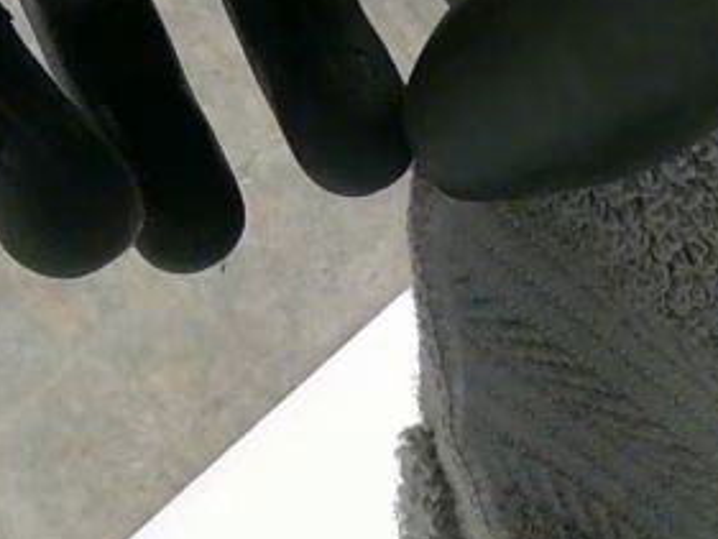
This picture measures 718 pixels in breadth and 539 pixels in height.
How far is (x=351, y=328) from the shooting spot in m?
0.72

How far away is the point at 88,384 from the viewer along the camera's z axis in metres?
0.68

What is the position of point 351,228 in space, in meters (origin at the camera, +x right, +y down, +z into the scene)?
(-0.006, -0.029, 0.719)

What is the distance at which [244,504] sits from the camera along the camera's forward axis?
612 mm

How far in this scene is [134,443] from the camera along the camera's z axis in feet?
2.28

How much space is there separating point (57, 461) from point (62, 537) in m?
0.06

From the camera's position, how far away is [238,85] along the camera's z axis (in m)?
0.69

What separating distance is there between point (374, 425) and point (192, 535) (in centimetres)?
14.8

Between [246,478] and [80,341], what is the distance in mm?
150

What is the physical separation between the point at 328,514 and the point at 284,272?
0.22 metres

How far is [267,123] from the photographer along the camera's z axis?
2.283 ft

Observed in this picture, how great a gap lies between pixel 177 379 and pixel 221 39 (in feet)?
0.77

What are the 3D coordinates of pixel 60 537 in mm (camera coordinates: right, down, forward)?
(-206, 186, 688)

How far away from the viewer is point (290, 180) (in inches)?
27.72

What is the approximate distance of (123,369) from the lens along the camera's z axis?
2.256 feet

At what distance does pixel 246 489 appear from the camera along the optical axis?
24.84 inches

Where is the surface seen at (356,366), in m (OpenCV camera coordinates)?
(-0.002, 0.065, 0.670)
